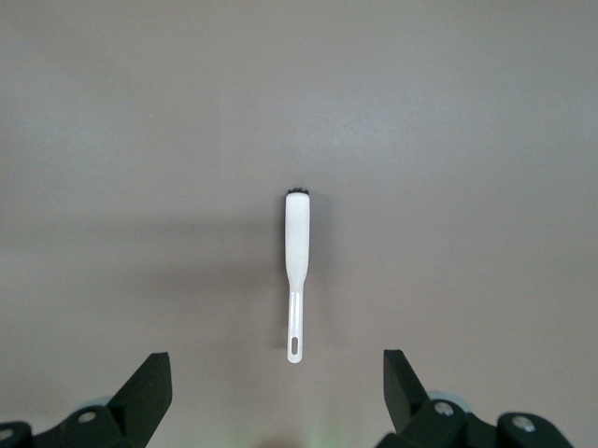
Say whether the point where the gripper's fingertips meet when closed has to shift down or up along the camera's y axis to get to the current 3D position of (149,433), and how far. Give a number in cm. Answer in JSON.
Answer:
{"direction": "down", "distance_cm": 3.8}

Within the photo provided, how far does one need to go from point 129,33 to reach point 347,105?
372 millimetres

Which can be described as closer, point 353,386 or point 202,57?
point 202,57

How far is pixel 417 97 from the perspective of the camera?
595mm

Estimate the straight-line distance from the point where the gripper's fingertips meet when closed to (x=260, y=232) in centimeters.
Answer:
48.1

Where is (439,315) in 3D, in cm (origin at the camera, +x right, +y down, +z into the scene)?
(25.4, 16.5, 66.3)

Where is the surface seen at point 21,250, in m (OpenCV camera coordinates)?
(-0.505, 0.045, 0.645)

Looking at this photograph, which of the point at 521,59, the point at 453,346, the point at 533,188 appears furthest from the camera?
the point at 453,346

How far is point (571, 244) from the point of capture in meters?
0.637

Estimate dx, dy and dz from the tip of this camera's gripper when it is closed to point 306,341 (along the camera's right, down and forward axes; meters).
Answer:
(0.019, 0.156, 0.510)

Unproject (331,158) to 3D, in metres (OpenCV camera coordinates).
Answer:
(0.051, -0.114, 0.614)

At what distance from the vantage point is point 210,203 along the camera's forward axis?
63.0 cm

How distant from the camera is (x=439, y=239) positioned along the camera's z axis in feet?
2.092

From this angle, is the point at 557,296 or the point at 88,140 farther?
the point at 557,296

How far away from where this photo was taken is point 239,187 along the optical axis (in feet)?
2.047

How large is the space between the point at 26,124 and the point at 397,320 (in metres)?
0.732

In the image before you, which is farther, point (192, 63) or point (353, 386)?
point (353, 386)

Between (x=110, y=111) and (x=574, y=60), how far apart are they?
767mm

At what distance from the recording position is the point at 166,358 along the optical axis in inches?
5.78

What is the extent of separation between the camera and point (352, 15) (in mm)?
573

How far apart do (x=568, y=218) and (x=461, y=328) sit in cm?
26.9

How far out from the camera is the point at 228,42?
1.908 feet

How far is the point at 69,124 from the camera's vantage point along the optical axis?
60.6 cm

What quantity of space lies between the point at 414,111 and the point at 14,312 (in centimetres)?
80.4

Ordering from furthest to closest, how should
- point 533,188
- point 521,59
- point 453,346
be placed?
1. point 453,346
2. point 533,188
3. point 521,59

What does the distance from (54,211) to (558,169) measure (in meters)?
0.879

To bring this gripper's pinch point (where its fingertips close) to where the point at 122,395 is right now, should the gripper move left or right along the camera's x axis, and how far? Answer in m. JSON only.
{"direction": "left", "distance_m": 0.071}
